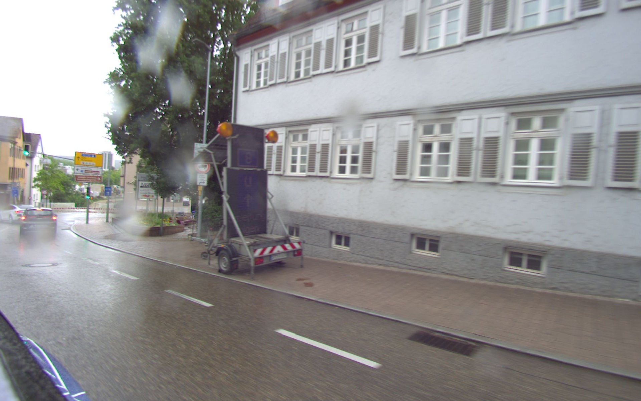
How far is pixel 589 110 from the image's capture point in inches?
228

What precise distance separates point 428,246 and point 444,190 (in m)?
1.32

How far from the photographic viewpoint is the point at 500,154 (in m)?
6.70

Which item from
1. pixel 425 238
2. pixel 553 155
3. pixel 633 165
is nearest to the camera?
pixel 633 165

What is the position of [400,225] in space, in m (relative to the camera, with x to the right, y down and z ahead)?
(2.05, 0.61, 8.07)

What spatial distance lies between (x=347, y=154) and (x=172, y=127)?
10945mm

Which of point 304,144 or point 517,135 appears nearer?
point 517,135

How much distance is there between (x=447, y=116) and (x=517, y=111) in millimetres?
1384

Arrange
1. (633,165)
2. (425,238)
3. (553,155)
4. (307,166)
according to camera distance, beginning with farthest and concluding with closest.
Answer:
(307,166) → (425,238) → (553,155) → (633,165)

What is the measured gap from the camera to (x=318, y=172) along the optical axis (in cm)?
970

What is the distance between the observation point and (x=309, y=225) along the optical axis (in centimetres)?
991

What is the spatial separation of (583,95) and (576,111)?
0.31 metres

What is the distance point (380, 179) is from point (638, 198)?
4719 millimetres

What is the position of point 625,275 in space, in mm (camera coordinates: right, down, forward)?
(5094, 1212, 5474)

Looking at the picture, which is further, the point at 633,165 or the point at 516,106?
the point at 516,106

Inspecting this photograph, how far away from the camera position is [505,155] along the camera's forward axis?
6.64 metres

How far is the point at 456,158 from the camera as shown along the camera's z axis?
7.31 m

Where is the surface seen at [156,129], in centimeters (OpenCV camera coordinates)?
(-746, -318, 1559)

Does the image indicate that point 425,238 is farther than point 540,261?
Yes

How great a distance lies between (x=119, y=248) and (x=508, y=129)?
42.6 ft

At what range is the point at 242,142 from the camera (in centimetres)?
816

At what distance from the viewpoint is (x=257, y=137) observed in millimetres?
8481

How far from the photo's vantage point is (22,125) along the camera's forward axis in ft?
161
